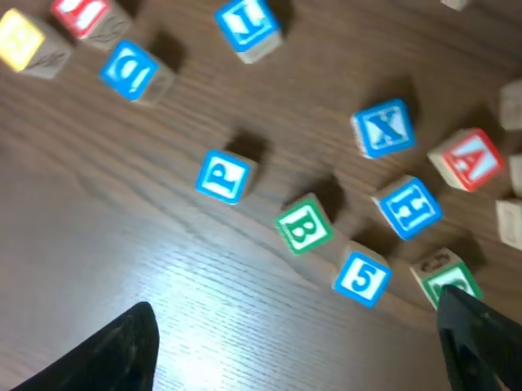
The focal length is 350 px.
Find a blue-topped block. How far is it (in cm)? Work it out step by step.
Position in the image: (382, 124)
Edge pixels: (356, 138), (410, 121)
Size in pixels = sqrt((410 - 356)^2 + (138 - 121)^2) = 57 px
Physical size: about 3.5 cm
Distance = focal length * physical size / size in pixels = 350 * 3.5 / 57 = 21.5 cm
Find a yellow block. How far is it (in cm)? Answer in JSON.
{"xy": [14, 41], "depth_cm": 23.3}
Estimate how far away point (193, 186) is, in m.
0.266
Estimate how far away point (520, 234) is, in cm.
22.5
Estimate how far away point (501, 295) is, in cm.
25.7
